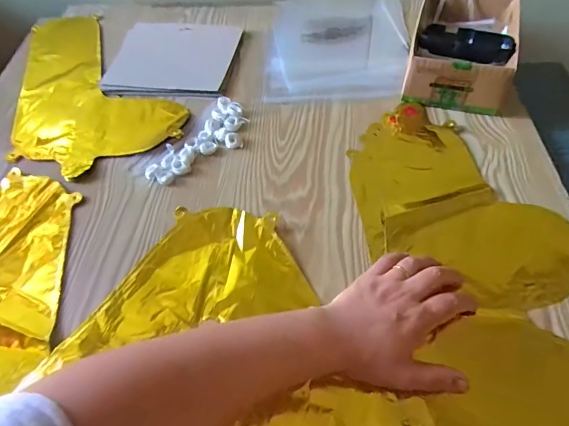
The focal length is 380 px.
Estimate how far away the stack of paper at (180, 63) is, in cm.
62.9
